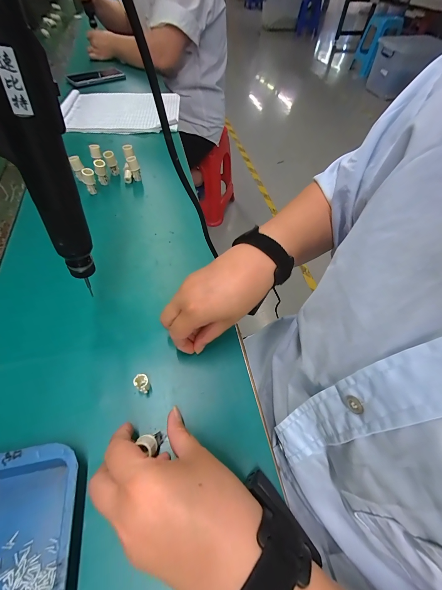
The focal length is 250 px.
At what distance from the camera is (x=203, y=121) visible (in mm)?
1002

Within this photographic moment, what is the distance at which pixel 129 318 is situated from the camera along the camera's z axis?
33.1 cm

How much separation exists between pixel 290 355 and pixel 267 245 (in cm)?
13.4

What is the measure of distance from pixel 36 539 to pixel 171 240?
0.353 m

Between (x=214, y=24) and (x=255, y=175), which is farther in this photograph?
(x=255, y=175)

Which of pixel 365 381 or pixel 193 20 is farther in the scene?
pixel 193 20

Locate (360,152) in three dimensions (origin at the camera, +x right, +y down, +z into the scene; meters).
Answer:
(0.147, -0.149, 0.262)

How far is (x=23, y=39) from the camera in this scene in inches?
5.36

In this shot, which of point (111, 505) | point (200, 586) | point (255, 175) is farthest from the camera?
point (255, 175)

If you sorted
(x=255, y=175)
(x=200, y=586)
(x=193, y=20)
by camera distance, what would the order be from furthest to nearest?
(x=255, y=175) > (x=193, y=20) > (x=200, y=586)

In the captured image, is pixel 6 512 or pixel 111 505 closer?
pixel 111 505

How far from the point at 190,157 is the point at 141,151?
50.2 centimetres

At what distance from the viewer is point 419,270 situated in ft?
0.483

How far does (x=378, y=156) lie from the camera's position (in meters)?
0.247

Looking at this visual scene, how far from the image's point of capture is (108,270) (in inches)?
13.73

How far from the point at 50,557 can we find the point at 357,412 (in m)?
0.257

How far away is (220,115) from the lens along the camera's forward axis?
1.052 m

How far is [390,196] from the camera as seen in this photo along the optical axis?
0.178 metres

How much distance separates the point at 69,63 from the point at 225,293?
1.121 m

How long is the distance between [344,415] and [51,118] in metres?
0.282

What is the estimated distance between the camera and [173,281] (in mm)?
368

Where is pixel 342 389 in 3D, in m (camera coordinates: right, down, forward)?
(0.081, 0.064, 0.167)

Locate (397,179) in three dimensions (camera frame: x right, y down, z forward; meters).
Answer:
(0.126, -0.082, 0.177)
